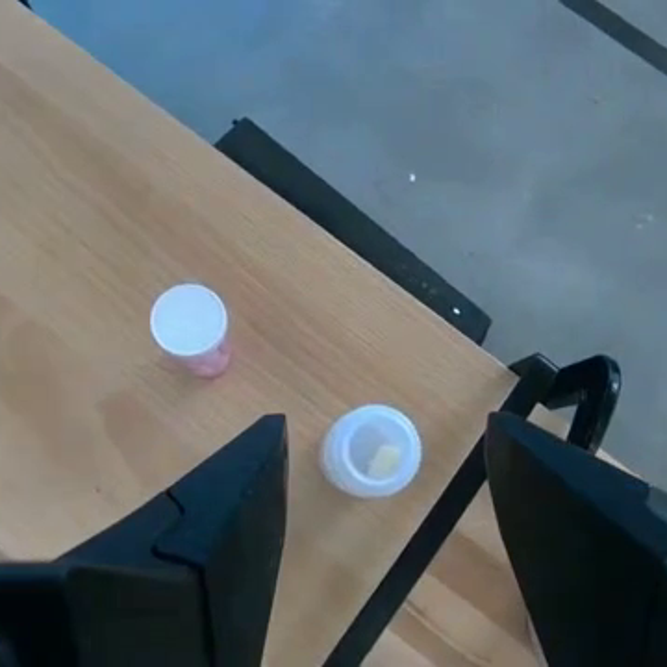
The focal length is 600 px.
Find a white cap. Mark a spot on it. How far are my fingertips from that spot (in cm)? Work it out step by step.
Where the fingertips would meet: pixel (399, 436), depth ≈ 10.9 cm
White cap: pixel (189, 315), depth ≈ 21.0 cm
Forward = object depth - fingertip depth = 21.0 - 10.9 = 10.1 cm
Right of the fingertips ≈ -6.3 cm
Down from the fingertips ≈ -2.5 cm
Distance = √(forward² + right² + down²) = √(10.1² + (-6.3)² + (-2.5)²) = 12.2 cm
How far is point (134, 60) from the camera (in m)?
1.39
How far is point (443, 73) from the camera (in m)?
1.47
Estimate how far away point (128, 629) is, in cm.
4.3
